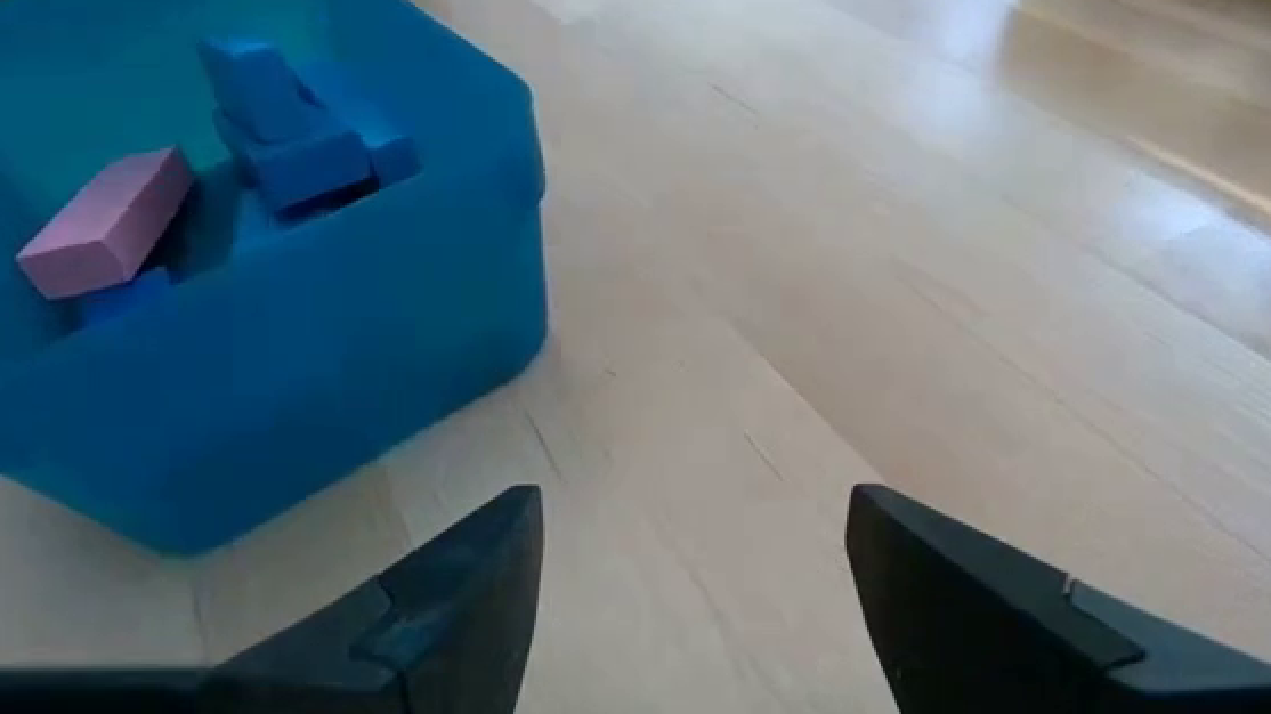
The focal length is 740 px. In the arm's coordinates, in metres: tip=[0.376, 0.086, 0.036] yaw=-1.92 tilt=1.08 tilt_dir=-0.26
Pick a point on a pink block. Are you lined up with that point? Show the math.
Pink block: pixel (106, 220)
Spot straight below the gripper: (729, 642)
Offset right in the picture ~ -0.161 m
Offset up in the picture ~ 0.112 m
Picture right, in the arm's axes = (cos(yaw), sin(yaw)) = (cos(-1.92), sin(-1.92)) = (-0.342, -0.940)
Picture up, in the arm's axes = (-sin(yaw), cos(yaw)) = (0.940, -0.342)
Move = offset right * picture right + offset up * picture up = -0.161 * (-0.342, -0.940) + 0.112 * (0.940, -0.342) = (0.160, 0.113) m
Target = tip + move = (0.376, 0.086) + (0.160, 0.113) = (0.536, 0.199) m
Distance to move = sqrt(0.160**2 + 0.113**2) = 0.196 m
Lined up (within 0.02 m)? 0.196 >= 0.02, so no
